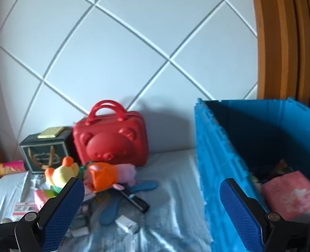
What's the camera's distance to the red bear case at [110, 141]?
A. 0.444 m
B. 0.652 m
B
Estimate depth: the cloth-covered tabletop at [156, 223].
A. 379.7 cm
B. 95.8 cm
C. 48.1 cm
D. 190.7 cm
C
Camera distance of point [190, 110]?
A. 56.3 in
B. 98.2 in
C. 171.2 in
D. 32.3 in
D
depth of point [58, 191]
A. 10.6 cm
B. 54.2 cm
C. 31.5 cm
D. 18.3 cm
B
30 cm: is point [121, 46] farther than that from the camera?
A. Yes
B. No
A
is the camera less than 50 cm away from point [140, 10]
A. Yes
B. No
B
